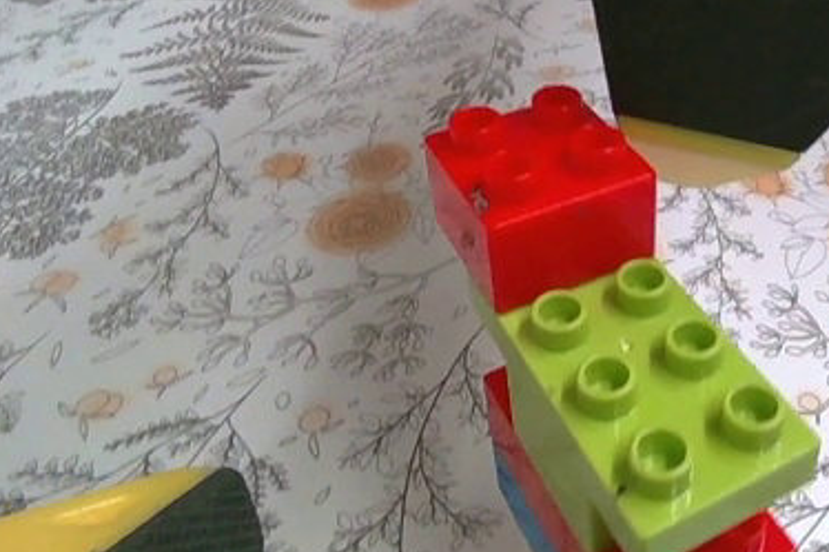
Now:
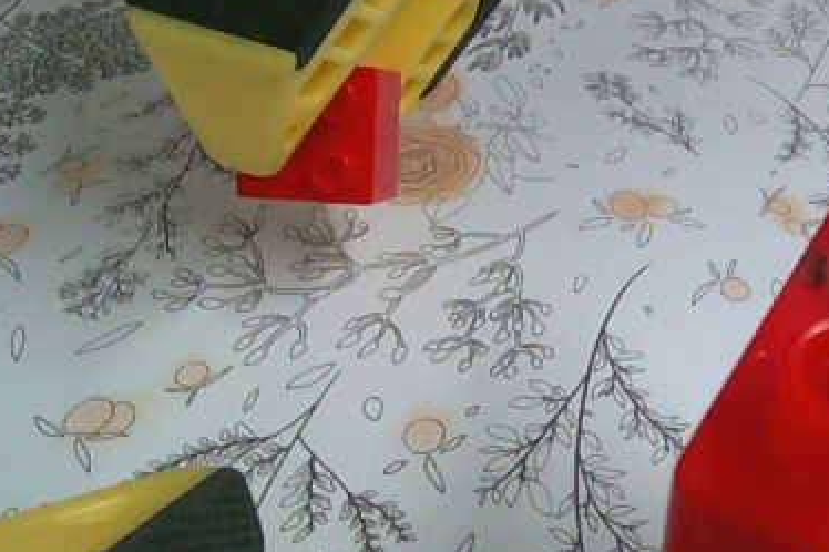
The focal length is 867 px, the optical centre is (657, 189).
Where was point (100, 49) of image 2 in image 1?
[150, 142]
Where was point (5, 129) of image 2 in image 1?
[74, 205]
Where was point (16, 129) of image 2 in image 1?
[82, 204]
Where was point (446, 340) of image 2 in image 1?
[347, 353]
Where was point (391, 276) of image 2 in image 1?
[320, 307]
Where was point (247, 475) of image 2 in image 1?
[186, 443]
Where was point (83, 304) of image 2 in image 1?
[103, 328]
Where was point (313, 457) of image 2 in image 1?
[233, 433]
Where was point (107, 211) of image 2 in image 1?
[132, 262]
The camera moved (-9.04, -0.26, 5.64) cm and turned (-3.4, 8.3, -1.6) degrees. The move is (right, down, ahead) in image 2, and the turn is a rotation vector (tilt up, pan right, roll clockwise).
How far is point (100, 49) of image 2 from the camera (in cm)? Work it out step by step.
Same point in image 1: (150, 142)
Lens distortion: small
Without the rotation = (150, 142) rotated by (3.4, -8.3, 1.6) degrees = (-37, 65)
Shift in x = -37 - 100 = -137 px
Pixels from centre = -37 - 657 = -694 px
Depth = (focal length × move right - pixels from centre × move ahead) / shift = (867 × (-9.04) - (-694) × 5.64) / (-137) = (-7837.68 - (-3914.16)) / (-137) = -3923.52 / (-137) = 28.6 cm
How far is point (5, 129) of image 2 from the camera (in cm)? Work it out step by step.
Same point in image 1: (74, 205)
Lens distortion: too large to triangulate
Depth ≈ 24.7 cm
